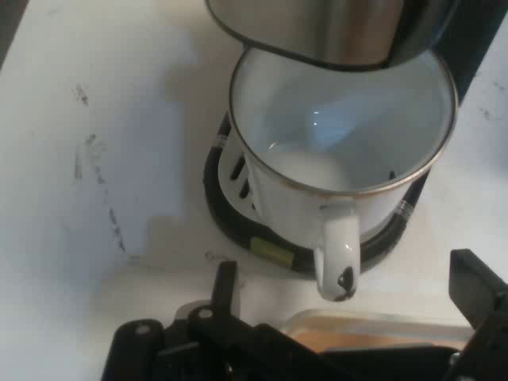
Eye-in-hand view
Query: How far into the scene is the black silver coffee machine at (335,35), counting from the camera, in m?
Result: That's 0.123 metres.
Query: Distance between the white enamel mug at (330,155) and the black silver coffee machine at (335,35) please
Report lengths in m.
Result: About 0.146 metres.
